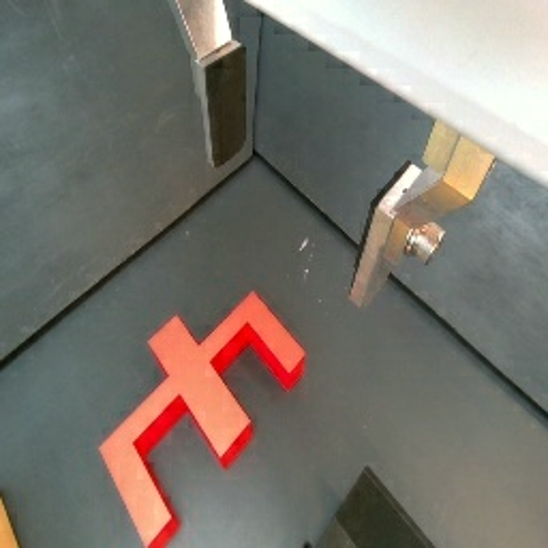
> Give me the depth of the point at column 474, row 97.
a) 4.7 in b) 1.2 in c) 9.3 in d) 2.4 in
d) 2.4 in
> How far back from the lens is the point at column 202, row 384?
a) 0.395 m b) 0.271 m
b) 0.271 m
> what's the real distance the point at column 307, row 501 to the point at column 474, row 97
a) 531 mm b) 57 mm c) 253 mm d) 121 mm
c) 253 mm
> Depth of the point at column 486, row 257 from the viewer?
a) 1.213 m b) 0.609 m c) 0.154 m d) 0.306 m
d) 0.306 m
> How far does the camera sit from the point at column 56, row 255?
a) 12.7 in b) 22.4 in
a) 12.7 in
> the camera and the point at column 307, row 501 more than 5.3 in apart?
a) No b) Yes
b) Yes
